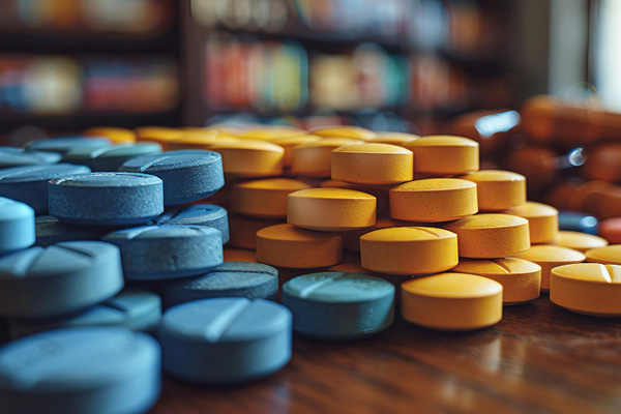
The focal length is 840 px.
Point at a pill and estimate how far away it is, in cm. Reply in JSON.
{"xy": [102, 315], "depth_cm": 6.6}
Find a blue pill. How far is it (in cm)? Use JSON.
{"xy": [226, 339], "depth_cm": 6.3}
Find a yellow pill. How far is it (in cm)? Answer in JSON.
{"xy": [451, 301], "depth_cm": 7.2}
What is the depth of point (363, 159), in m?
0.083
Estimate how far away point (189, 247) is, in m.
0.072
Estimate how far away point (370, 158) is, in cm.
8.3
